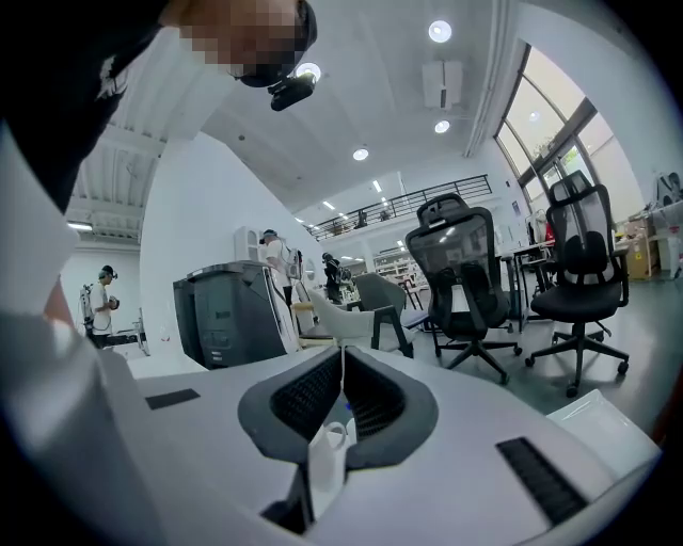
the point at (449, 283) z distance from camera:
84.5 cm
the point at (199, 302) depth:
90.8 cm
the point at (297, 185) camera distance:
639.6 cm
depth to the point at (218, 246):
195.0 cm
distance the point at (256, 350) to the point at (297, 185):
703.1 cm
sensor-to-point at (464, 327) distance:
73.8 cm
depth of the point at (256, 350):
91.0 cm
the point at (356, 162) z distance from camera:
551.7 cm
